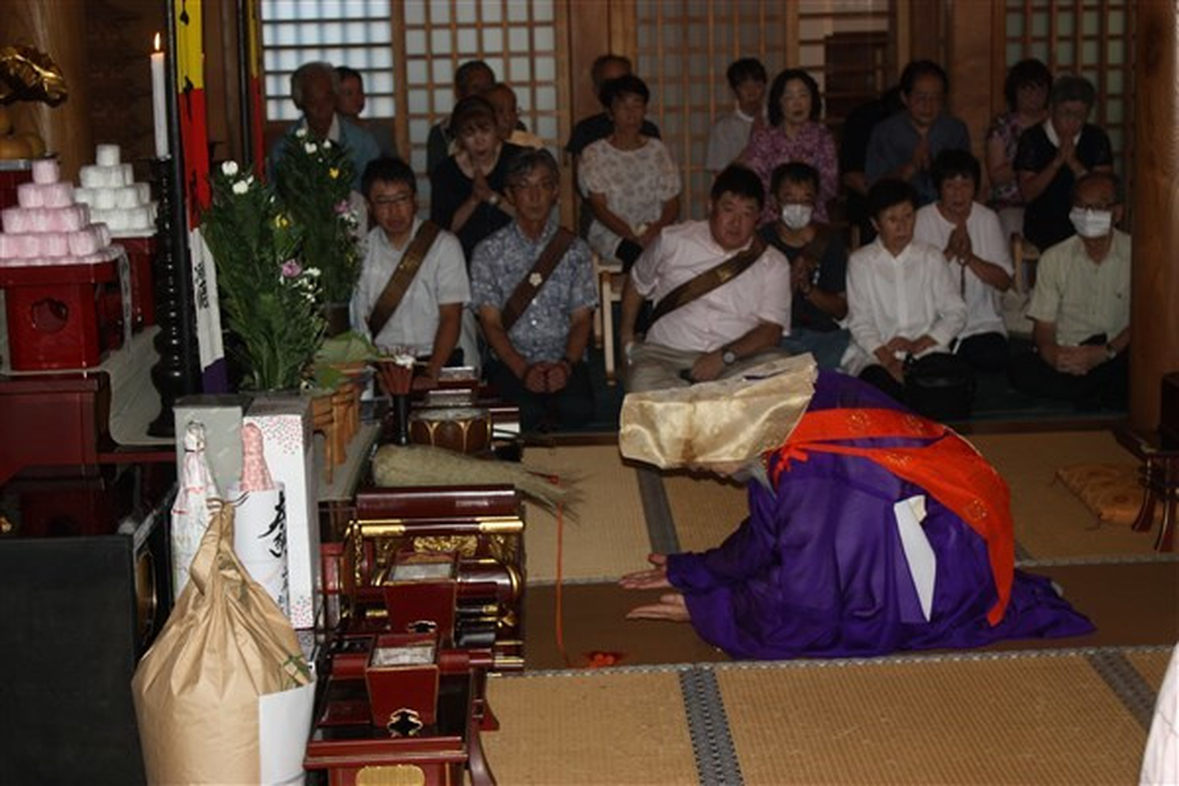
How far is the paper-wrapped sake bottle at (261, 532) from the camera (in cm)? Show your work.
Edge pixels: (247, 422), (289, 617)
True span ≈ 31.4 cm
Apparent span = √((289 - 247)² + (617 - 422)²) = 199 px
Focal length ≈ 1860 px
Distance from the camera = focal length · true span / apparent span = 1860 · 31.4 / 199 = 293.5 cm
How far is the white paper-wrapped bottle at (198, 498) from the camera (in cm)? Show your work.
Edge pixels: (198, 422), (177, 597)
True span ≈ 27.4 cm
Apparent span = √((198 - 177)² + (597 - 422)²) = 176 px
Distance from the camera = focal length · true span / apparent span = 1860 · 27.4 / 176 = 289.6 cm
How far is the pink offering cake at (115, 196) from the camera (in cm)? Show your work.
Edge pixels: (89, 165), (147, 236)
True span ≈ 21.6 cm
Apparent span = √((147 - 89)² + (236 - 165)²) = 92 px
Distance from the camera = focal length · true span / apparent span = 1860 · 21.6 / 92 = 436.7 cm
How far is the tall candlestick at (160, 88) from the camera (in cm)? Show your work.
Edge pixels: (156, 33), (162, 159)
True span ≈ 22.7 cm
Apparent span = √((162 - 156)² + (159 - 33)²) = 126 px
Distance from the camera = focal length · true span / apparent span = 1860 · 22.7 / 126 = 335.1 cm
